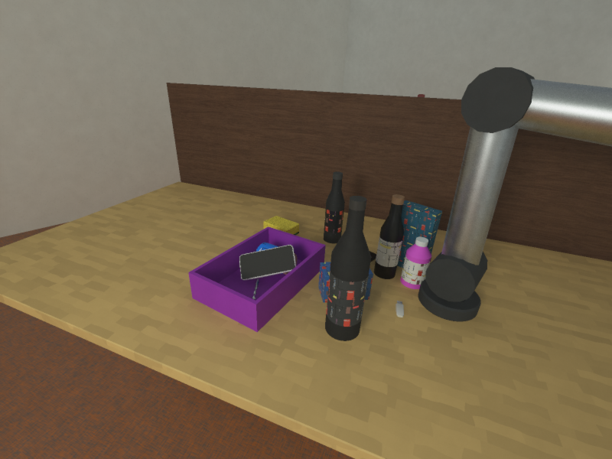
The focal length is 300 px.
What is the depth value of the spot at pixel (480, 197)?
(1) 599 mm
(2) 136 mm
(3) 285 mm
(1) 599 mm
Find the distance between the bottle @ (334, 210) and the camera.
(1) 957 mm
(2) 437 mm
(1) 957 mm
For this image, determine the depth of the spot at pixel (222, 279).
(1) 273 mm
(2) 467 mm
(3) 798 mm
(3) 798 mm
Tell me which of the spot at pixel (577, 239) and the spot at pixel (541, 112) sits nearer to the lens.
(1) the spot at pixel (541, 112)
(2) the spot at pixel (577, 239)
(1) the spot at pixel (541, 112)
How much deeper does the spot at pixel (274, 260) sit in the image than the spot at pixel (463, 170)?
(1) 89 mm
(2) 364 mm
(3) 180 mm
(3) 180 mm
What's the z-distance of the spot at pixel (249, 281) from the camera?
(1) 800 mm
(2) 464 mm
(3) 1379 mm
(1) 800 mm
